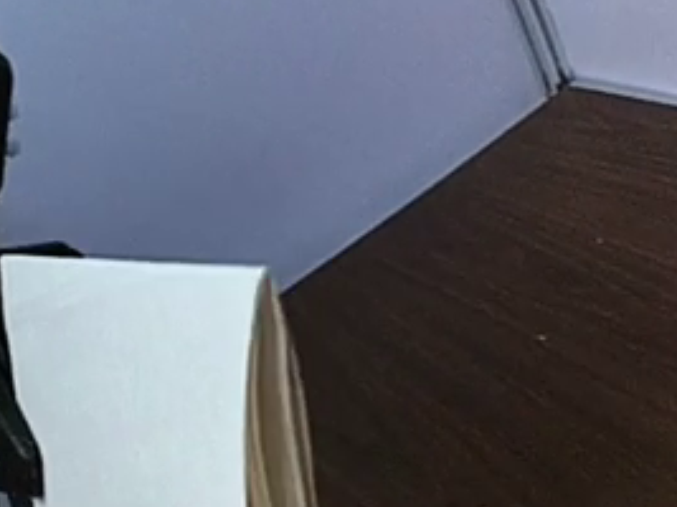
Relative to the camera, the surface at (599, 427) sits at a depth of 51.5 cm.
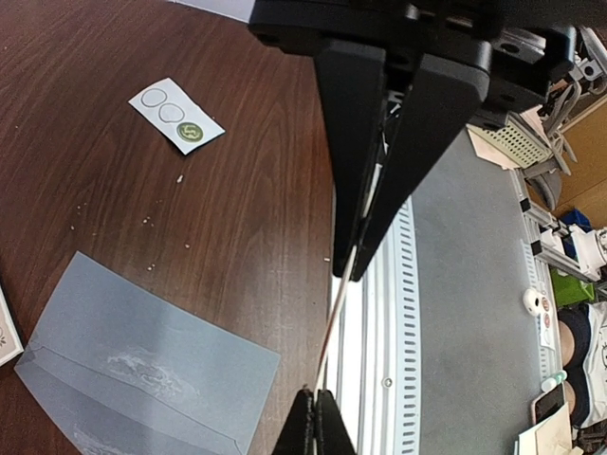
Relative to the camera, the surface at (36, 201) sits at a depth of 23.5 cm.
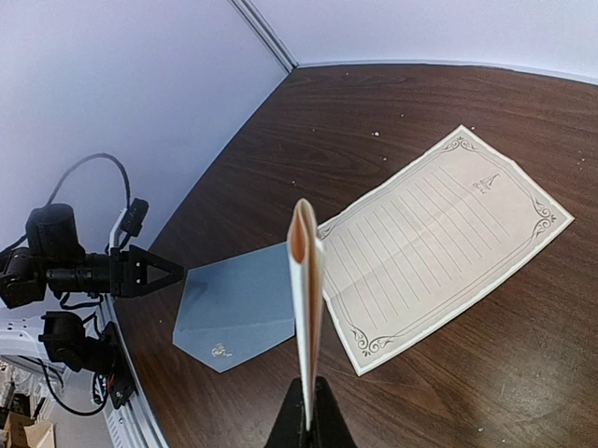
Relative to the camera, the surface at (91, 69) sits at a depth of 48.1 cm.
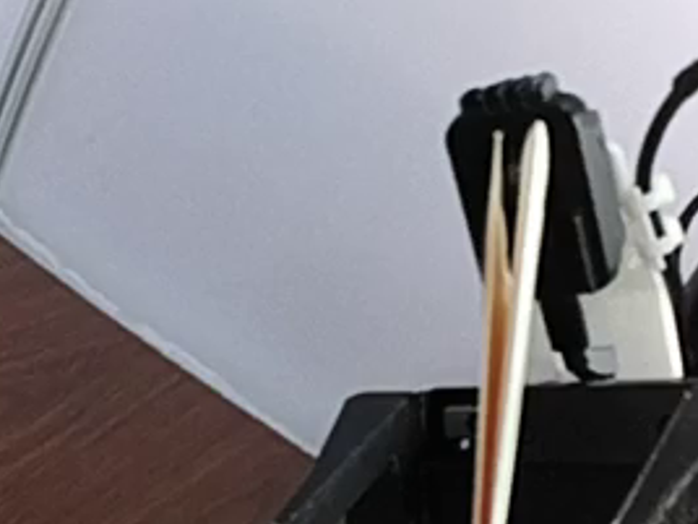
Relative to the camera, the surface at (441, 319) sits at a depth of 75.7 cm.
